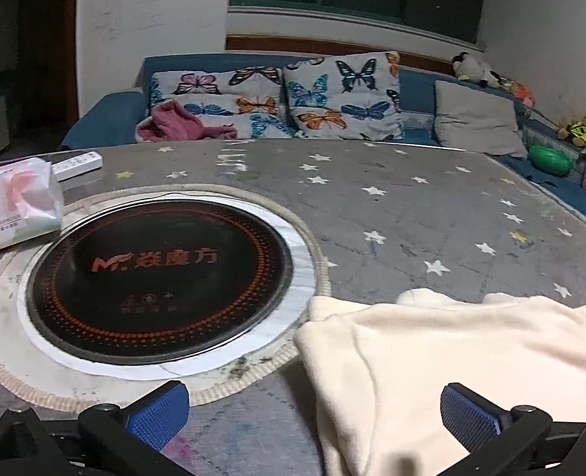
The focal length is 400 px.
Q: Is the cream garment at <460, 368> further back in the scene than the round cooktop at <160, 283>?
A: no
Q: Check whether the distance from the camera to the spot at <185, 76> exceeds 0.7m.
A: yes
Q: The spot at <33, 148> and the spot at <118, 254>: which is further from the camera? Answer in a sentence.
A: Out of the spot at <33, 148> and the spot at <118, 254>, the one further from the camera is the spot at <33, 148>.
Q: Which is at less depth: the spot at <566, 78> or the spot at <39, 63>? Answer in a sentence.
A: Of the spot at <566, 78> and the spot at <39, 63>, the camera is closer to the spot at <566, 78>.
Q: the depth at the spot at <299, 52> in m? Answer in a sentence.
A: The photo places the spot at <299, 52> at a depth of 2.11m.
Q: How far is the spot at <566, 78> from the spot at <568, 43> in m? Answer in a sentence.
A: The real-world distance between the spot at <566, 78> and the spot at <568, 43> is approximately 0.26m.
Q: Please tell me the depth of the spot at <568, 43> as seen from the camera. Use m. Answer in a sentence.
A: Looking through the camera, the spot at <568, 43> is about 1.85m away.
